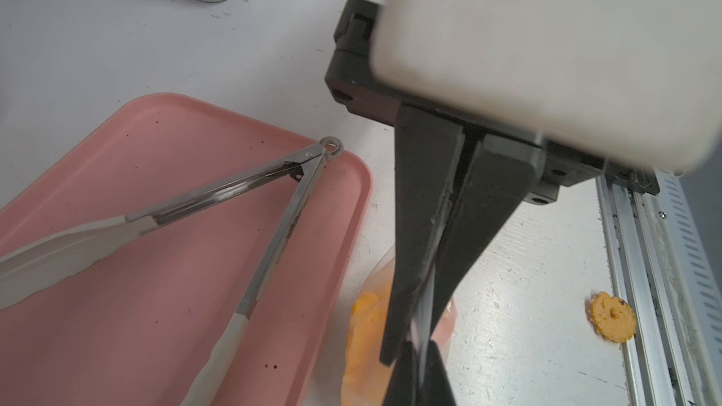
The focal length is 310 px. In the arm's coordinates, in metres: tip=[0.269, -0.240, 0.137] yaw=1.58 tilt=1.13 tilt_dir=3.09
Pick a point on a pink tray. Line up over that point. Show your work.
Pink tray: at (91, 357)
Going straight down, the gripper lands at: (403, 350)
Offset right in the image ~ -0.167 m
Offset up in the image ~ 0.014 m, after correcting for the viewing angle (in raw pixels, the point is below the landing spot)
Image right, in the arm's axes = (cos(yaw), sin(yaw)) = (cos(1.58), sin(1.58)) = (-0.009, 1.000)
Image up, in the arm's axes = (-sin(yaw), cos(yaw)) = (-1.000, -0.009)
Move = offset right * image right + offset up * image up = -0.167 * (-0.009, 1.000) + 0.014 * (-1.000, -0.009) = (-0.012, -0.167) m
New position = tip + move = (0.269, -0.240) + (-0.012, -0.167) = (0.257, -0.407) m
Length of the move = sqrt((-0.012)**2 + (-0.167)**2) = 0.167 m
Lined up to begin with (within 0.02 m)? 0.167 >= 0.02, so no
